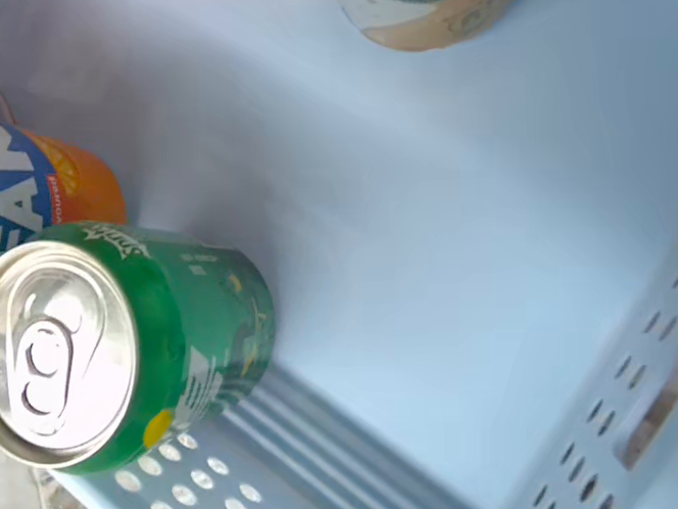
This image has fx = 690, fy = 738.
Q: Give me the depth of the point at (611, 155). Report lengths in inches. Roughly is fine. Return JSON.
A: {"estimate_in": 10}
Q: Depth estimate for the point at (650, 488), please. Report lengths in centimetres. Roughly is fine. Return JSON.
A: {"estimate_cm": 18}
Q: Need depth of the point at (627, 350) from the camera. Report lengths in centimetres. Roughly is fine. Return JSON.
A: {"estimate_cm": 24}
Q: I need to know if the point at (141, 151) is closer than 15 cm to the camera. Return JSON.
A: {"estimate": false}
